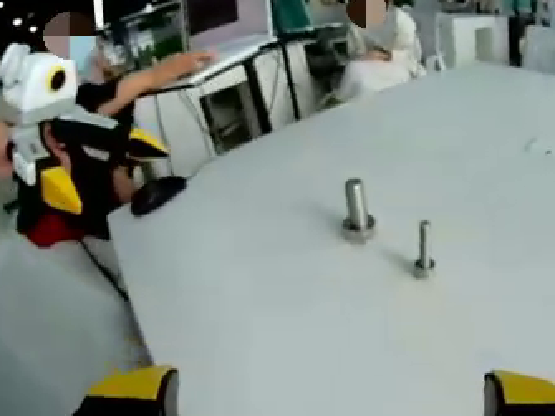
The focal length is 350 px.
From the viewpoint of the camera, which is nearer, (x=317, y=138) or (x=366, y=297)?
(x=366, y=297)

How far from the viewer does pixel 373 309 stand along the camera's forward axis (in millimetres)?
286

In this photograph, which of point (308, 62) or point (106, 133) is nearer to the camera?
point (106, 133)

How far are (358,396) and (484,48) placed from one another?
13.145 ft

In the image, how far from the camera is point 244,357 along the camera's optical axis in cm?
27.6

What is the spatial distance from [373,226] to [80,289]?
0.33 m

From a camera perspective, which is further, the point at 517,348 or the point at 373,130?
the point at 373,130

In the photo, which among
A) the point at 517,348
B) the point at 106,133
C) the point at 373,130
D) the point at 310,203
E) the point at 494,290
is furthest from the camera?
the point at 373,130

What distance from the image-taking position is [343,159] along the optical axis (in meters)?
0.54

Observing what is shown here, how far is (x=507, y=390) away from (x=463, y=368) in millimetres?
180

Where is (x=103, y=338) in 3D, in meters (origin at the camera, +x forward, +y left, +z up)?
(0.324, 0.189, -0.135)

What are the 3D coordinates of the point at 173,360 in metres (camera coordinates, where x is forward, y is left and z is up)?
(0.290, 0.098, -0.137)

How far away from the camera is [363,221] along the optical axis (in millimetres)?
355

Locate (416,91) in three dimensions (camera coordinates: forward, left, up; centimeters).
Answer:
(77.6, -33.1, 28.7)

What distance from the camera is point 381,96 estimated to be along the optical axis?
30.79 inches

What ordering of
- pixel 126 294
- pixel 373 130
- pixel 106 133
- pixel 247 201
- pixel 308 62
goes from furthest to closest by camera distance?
1. pixel 308 62
2. pixel 373 130
3. pixel 247 201
4. pixel 126 294
5. pixel 106 133

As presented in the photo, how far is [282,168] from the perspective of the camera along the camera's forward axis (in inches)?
22.29

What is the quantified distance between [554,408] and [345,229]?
0.31m

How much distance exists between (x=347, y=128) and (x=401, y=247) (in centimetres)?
36.7

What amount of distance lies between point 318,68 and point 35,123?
2.54 m

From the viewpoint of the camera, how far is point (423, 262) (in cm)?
29.1

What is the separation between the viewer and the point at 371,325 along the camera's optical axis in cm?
27.1

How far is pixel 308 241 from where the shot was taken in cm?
39.0
